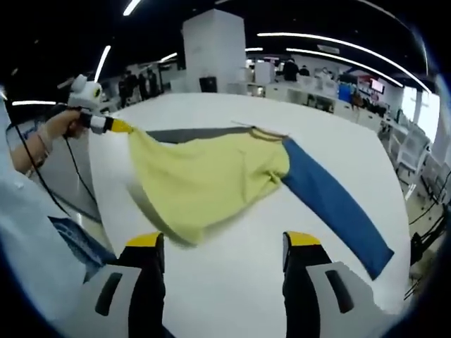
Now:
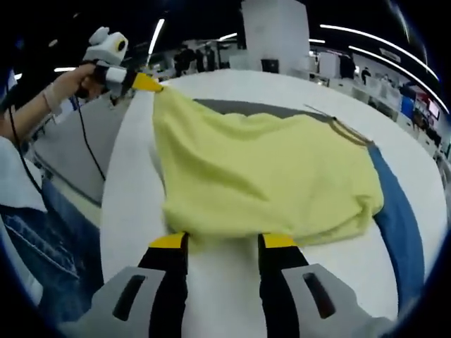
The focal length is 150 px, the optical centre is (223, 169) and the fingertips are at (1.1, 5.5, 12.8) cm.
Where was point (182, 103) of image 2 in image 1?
[148, 139]
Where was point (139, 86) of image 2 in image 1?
[116, 130]
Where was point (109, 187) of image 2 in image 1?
[103, 208]
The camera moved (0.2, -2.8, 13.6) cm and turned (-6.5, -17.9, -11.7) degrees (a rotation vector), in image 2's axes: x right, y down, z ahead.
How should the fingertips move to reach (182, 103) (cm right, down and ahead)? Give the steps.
Match in image 1: (148, 139)
Lens distortion: too large to triangulate
Depth by eye ≈ 20.4 cm
Right of the camera ≈ -6.0 cm
Down from the camera ≈ -10.0 cm
From the fingertips = (right, down, depth) - fingertips = (-6.0, -10.0, 20.4) - (1.1, 5.5, 12.8) = (-7.1, -15.5, 7.6) cm
Would closing now pinch that exact spot? no
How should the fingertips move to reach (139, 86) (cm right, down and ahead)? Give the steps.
Match in image 1: (116, 130)
Lens distortion: too large to triangulate
Depth by eye ≈ 17.9 cm
Right of the camera ≈ -12.8 cm
Down from the camera ≈ -12.8 cm
From the fingertips = (right, down, depth) - fingertips = (-12.8, -12.8, 17.9) - (1.1, 5.5, 12.8) = (-13.9, -18.3, 5.1) cm
Would closing now pinch that exact spot? no
